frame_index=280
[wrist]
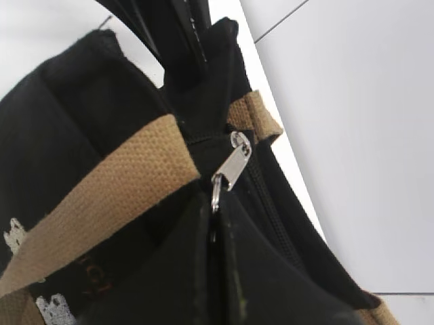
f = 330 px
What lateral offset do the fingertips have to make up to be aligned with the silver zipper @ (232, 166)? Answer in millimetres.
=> right 7 mm
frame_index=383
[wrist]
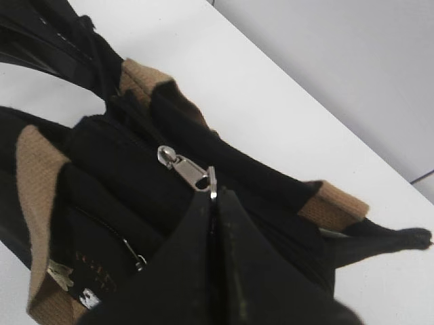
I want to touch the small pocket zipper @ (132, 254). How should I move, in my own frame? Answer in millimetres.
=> left 41 mm / down 43 mm / forward 32 mm
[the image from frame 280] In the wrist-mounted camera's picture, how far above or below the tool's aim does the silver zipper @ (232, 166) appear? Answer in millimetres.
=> up 14 mm
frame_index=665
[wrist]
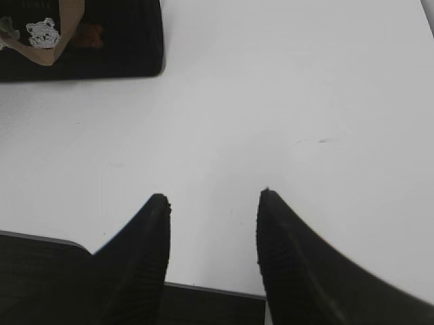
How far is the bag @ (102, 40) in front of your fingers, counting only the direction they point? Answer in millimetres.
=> 313 mm
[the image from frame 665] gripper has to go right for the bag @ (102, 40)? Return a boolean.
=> false
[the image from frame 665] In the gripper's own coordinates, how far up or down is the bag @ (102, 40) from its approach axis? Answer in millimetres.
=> up 28 mm
